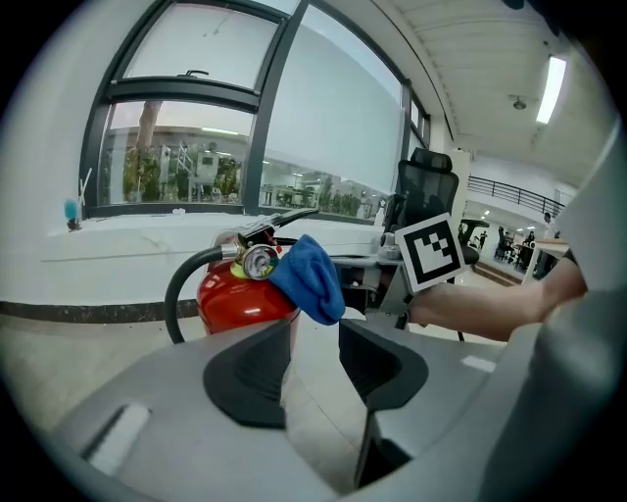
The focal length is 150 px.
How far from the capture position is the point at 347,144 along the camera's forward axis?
3.503ft

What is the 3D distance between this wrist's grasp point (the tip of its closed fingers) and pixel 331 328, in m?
0.591

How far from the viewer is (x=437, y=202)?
95.2cm

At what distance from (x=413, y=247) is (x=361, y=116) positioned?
5.042ft

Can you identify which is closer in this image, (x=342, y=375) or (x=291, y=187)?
(x=342, y=375)

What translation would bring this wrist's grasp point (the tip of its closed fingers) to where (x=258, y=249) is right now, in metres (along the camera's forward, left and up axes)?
(0.024, 0.058, 0.052)

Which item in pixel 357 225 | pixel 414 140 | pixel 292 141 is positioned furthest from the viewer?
pixel 414 140

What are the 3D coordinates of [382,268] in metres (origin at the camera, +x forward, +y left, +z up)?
(0.153, -0.078, -0.022)

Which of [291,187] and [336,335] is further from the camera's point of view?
[291,187]

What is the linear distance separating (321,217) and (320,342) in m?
0.846

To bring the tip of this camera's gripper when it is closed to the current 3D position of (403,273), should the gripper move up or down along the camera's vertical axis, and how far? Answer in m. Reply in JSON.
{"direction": "up", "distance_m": 0.029}

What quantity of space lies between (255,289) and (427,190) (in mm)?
1411

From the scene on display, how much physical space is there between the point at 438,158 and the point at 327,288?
5.012ft

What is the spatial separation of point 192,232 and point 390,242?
57.6 centimetres

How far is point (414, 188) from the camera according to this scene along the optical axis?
1.028m

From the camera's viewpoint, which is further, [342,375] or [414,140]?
[414,140]

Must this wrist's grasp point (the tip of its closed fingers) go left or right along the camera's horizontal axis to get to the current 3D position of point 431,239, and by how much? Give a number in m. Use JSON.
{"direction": "right", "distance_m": 0.111}

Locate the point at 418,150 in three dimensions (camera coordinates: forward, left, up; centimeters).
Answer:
(95.4, -91.0, 83.0)

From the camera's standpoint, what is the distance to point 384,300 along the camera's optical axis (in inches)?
5.51

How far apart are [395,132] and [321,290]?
2.167 meters

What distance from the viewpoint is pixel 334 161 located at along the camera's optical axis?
3.488ft

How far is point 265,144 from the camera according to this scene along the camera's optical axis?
67.5cm

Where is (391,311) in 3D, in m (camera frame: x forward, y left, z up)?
(0.144, -0.088, -0.070)

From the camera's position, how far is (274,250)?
0.473 ft

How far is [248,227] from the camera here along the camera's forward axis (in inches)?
5.91

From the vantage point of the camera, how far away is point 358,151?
3.799 feet

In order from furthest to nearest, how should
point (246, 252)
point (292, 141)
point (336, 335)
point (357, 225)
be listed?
1. point (357, 225)
2. point (292, 141)
3. point (336, 335)
4. point (246, 252)
